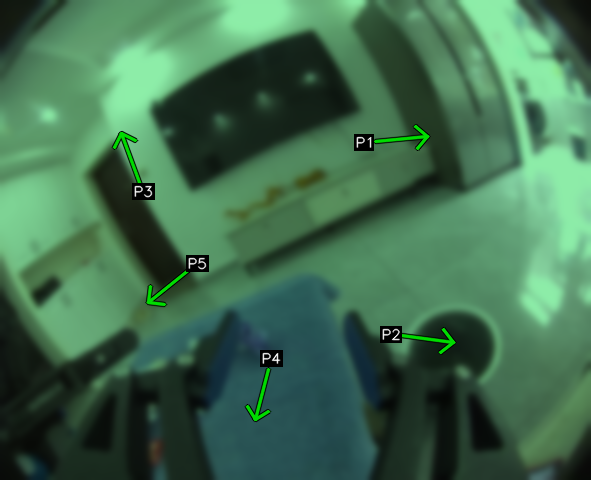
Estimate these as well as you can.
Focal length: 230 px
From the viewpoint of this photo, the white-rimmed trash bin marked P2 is 49.4cm away.
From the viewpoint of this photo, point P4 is 26.7cm away.
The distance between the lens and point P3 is 142.5cm.
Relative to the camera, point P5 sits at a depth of 252.6cm.
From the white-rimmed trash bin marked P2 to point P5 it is 313.4cm.
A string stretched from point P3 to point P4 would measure 238.0cm.
